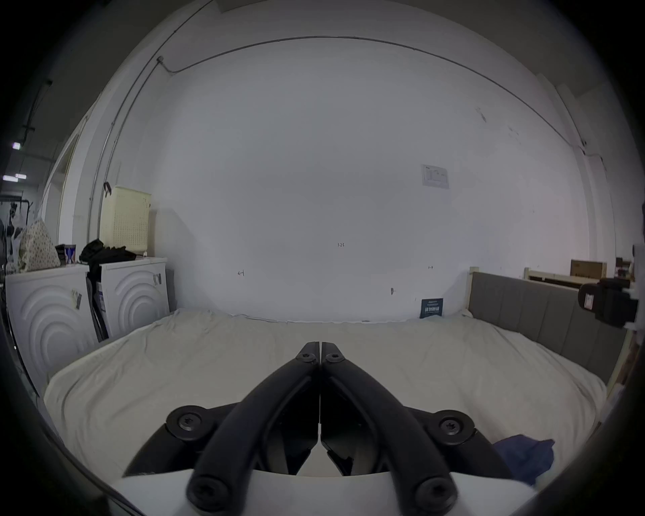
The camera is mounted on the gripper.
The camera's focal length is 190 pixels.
Operator: Range to the spot at 472,222?
Robot: 112.4cm
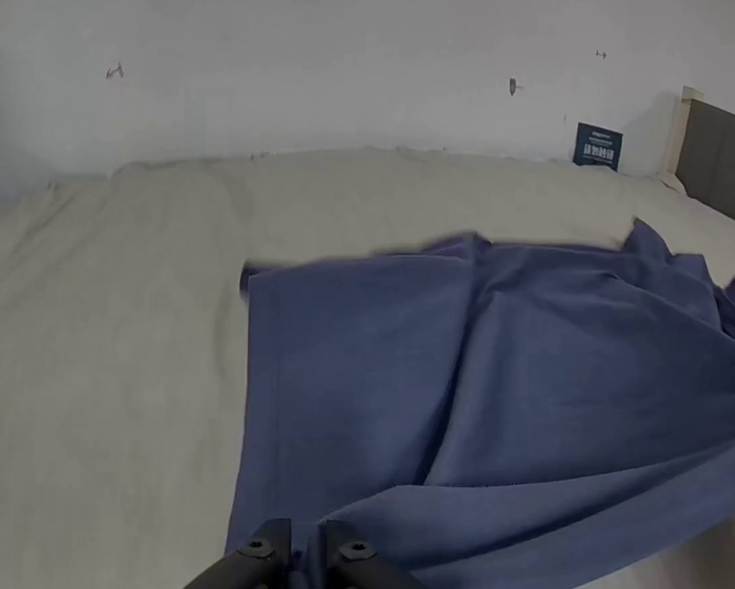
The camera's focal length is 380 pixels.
Operator: Range to the spot at 291,201?
Robot: 52.3cm
